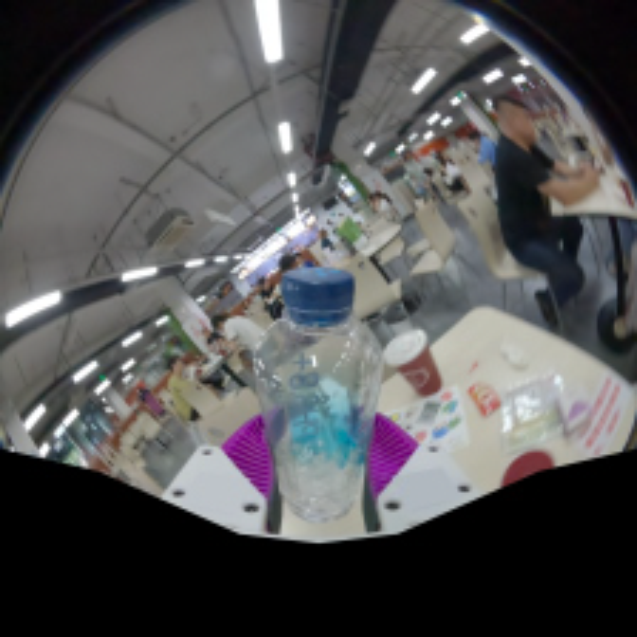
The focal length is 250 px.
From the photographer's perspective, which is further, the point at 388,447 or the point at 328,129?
the point at 328,129

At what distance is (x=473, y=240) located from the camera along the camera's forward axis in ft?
8.79

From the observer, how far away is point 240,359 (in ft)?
10.37

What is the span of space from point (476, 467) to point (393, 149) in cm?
811.8

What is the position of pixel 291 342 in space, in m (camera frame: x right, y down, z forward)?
(-0.010, 0.009, 0.090)

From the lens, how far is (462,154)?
8.693ft

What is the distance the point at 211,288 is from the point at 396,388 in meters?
8.24

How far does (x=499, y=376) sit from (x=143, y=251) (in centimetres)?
586.6

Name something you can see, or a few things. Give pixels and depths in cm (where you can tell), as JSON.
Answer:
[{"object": "clear plastic water bottle", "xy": [314, 385]}, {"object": "red paper cup", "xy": [413, 359], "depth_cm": 41.4}, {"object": "white table", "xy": [513, 371], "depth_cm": 34.1}, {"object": "round dish", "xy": [530, 473]}]

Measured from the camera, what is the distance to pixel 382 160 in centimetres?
623.4

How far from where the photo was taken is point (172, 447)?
12.954 ft

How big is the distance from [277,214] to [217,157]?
4395 mm

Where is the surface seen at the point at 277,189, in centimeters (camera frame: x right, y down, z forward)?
(-127.1, -380.0, 661.6)

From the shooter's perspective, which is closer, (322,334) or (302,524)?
(322,334)

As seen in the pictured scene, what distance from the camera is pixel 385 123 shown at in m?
5.13

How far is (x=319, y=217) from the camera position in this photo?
24.323 feet

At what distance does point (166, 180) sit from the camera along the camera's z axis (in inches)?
115.24

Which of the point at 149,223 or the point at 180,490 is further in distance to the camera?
the point at 149,223
